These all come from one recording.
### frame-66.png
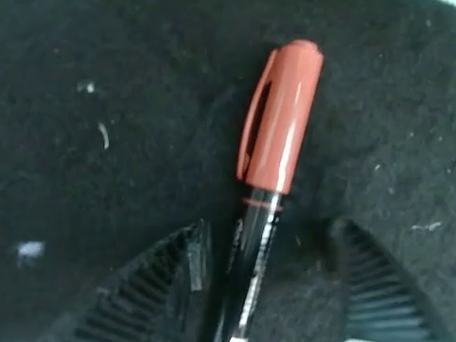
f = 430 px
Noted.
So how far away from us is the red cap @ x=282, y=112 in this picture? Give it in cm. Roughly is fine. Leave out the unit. 13
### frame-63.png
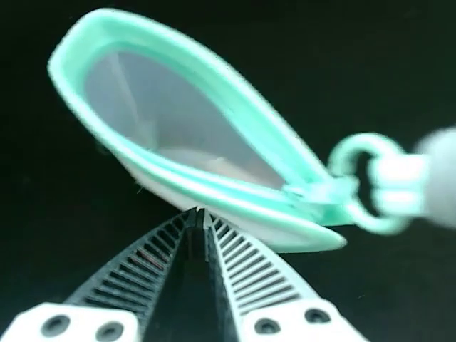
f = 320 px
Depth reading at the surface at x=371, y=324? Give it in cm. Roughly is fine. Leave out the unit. 30
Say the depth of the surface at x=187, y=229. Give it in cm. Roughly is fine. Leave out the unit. 12
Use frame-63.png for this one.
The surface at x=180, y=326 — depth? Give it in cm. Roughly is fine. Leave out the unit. 27
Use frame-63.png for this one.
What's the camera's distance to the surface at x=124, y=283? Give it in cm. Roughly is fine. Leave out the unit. 9
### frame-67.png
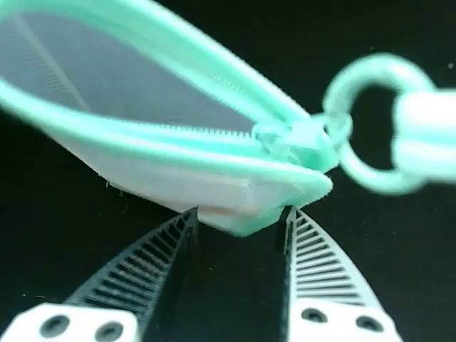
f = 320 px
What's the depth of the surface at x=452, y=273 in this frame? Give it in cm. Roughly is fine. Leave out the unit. 35
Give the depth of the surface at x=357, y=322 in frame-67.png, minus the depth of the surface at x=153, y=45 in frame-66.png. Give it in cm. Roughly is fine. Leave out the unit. -6
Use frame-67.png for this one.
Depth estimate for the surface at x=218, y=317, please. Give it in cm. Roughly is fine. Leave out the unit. 28
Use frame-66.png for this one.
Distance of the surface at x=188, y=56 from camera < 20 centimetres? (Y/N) Y.
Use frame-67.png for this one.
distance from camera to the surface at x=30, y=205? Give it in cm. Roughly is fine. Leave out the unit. 25
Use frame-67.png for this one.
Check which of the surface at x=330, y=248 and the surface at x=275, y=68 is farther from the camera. surface at x=275, y=68
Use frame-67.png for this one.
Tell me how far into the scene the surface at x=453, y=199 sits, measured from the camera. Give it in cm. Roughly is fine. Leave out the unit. 36
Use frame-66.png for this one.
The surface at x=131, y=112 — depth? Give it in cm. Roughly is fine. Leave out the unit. 13
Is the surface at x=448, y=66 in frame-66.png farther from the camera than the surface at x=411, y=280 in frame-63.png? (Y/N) N.
